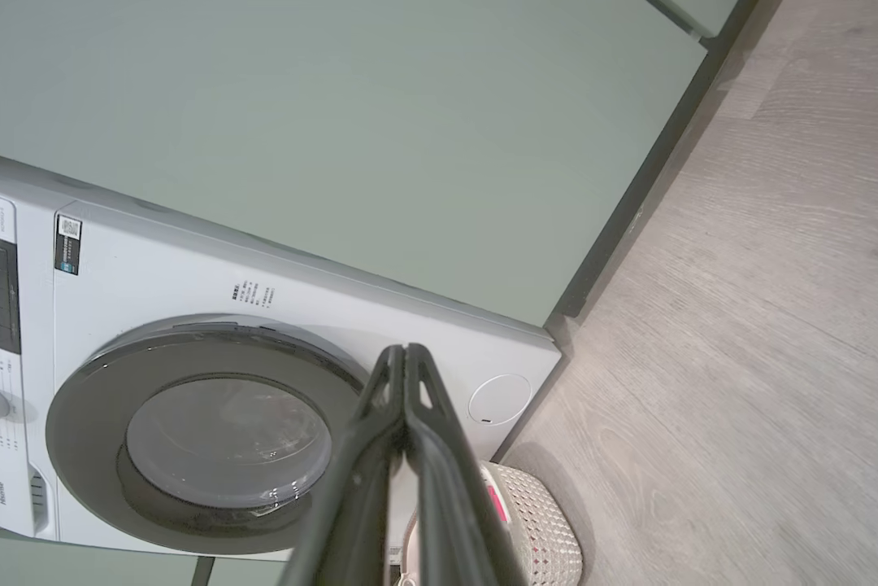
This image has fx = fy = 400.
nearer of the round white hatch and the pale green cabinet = the pale green cabinet
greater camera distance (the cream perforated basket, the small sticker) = the cream perforated basket
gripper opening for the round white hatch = 12 centimetres
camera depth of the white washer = 48 centimetres
